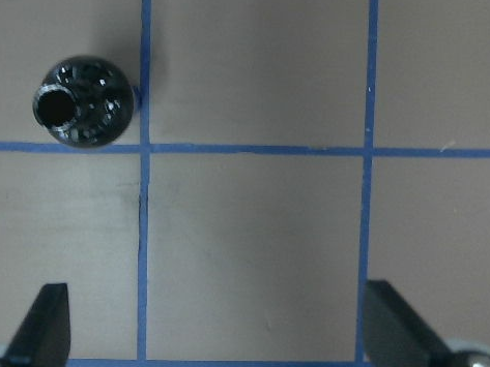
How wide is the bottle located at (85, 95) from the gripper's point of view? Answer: Roughly 6.9cm.
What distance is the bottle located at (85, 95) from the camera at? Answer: 33.9cm from the camera.
